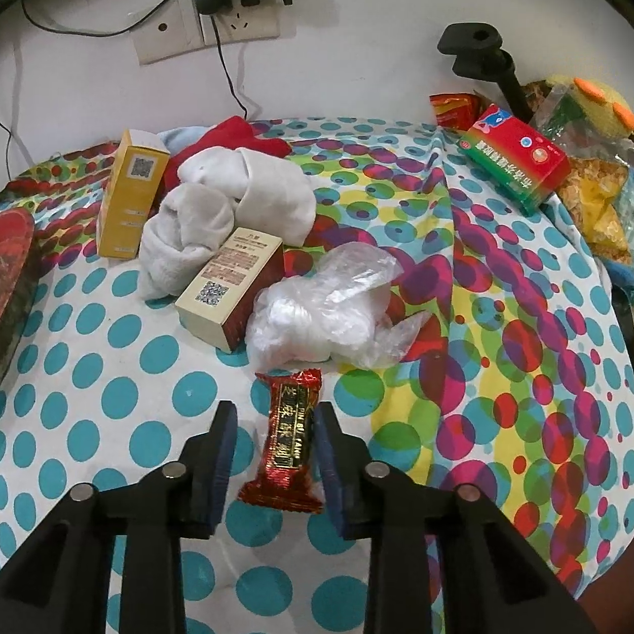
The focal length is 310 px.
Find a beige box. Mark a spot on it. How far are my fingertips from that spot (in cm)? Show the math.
Where the fingertips would meet: pixel (276, 417), depth ≈ 12.9 cm
Beige box: pixel (229, 286), depth ≈ 15.1 cm
Ahead = object depth − fingertip depth = 15.1 − 12.9 = 2.2 cm
Right of the fingertips ≈ -2.2 cm
Down from the fingertips ≈ -5.8 cm
Total distance = √(ahead² + right² + down²) = √(2.2² + (-2.2)² + (-5.8)²) = 6.6 cm
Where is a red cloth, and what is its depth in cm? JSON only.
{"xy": [234, 132], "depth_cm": 20.4}
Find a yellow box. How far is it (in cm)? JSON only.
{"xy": [131, 190], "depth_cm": 17.4}
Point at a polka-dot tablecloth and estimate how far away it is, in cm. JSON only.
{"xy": [82, 372], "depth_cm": 16.8}
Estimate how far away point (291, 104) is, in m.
0.32
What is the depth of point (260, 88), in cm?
29.7
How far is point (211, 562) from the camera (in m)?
0.11
